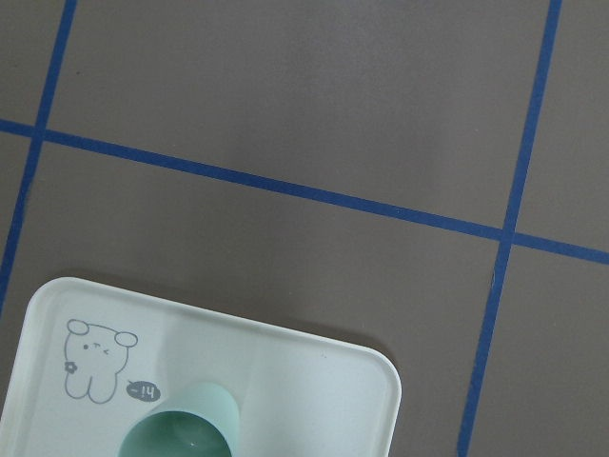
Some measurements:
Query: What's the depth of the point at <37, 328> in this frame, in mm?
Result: 360
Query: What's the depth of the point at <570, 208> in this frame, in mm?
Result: 366
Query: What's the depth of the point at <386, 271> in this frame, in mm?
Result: 366
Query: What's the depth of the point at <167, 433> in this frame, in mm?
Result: 357
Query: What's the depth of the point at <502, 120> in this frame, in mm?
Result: 368
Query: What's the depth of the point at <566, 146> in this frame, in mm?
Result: 367
